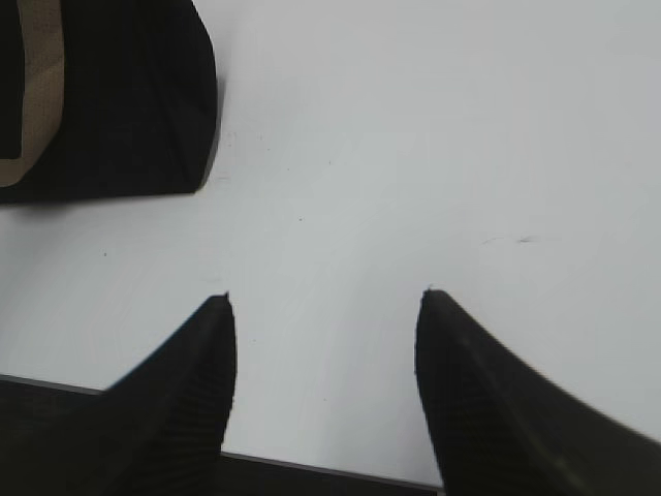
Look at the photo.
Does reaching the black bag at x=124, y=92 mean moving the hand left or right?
Left
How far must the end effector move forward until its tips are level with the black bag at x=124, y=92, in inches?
Roughly 10.4in
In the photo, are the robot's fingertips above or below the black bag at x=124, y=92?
Below
